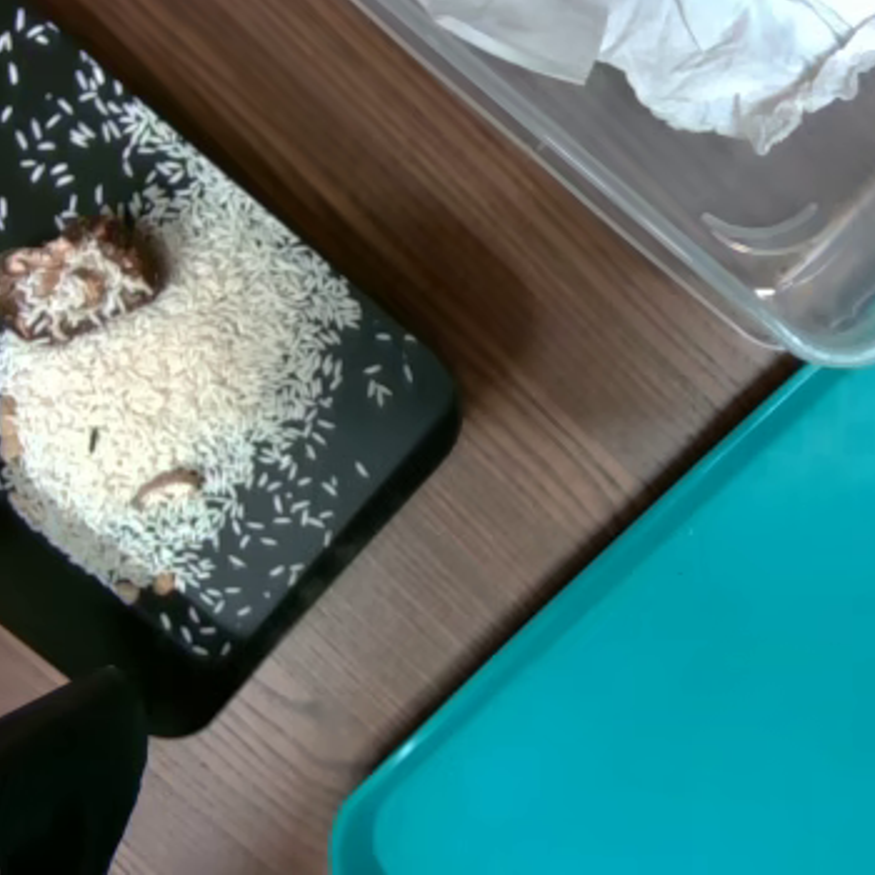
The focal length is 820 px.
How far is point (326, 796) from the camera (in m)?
0.35
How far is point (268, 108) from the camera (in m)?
0.29
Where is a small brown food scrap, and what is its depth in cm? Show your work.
Pixel: (73, 283)
Opposite edges: (55, 240), (95, 326)
Size in pixels = sqrt((95 - 55)^2 + (326 - 240)^2) = 95 px
Real size: about 3.2 cm
Depth = focal length * real size / size in pixels = 820 * 3.2 / 95 = 27.6 cm
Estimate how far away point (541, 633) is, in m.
0.32
